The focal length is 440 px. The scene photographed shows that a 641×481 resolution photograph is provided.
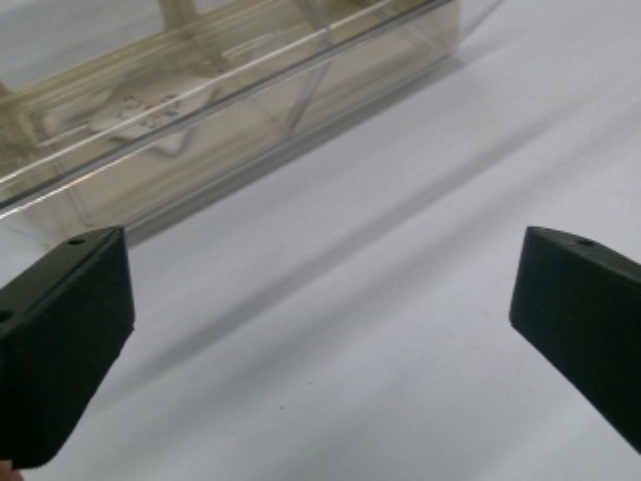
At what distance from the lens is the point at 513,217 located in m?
0.21

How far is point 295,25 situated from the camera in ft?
0.95

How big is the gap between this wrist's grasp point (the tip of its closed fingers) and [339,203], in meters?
0.10

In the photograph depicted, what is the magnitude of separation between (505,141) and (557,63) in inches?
3.12

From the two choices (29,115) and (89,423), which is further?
(29,115)

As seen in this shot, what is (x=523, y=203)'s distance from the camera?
0.21 metres

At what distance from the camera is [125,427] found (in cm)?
15.6

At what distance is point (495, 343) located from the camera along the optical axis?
0.17m

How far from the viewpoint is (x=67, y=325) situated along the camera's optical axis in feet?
0.23

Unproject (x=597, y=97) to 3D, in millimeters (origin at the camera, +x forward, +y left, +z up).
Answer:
(254, -155, 81)

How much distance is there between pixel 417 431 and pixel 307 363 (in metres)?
0.05

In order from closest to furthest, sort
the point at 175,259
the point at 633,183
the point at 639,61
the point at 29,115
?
1. the point at 175,259
2. the point at 633,183
3. the point at 29,115
4. the point at 639,61

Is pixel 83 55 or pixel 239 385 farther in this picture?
pixel 83 55

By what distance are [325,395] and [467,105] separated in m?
0.18

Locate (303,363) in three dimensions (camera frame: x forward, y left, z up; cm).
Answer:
(17.0, 0.7, -4.8)

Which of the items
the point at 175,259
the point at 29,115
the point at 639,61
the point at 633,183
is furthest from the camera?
the point at 639,61

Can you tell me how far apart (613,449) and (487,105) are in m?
0.18

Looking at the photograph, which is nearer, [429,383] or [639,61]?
[429,383]

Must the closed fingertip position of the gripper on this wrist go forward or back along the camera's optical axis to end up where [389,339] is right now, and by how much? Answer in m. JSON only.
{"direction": "forward", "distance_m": 0.064}

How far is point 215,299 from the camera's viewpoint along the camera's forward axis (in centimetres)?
18.5

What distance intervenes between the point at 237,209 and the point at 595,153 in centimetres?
18.4

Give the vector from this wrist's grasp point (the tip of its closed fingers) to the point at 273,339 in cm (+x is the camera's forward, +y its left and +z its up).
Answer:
(6.3, 2.1, -3.8)

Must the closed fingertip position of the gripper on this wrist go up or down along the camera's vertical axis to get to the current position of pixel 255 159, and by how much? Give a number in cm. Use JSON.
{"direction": "up", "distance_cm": 4.5}

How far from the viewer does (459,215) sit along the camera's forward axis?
0.21 meters

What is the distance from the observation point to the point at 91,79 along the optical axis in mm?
260

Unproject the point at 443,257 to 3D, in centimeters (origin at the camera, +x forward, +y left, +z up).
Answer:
(19.7, -5.4, -0.8)

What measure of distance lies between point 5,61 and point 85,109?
94mm
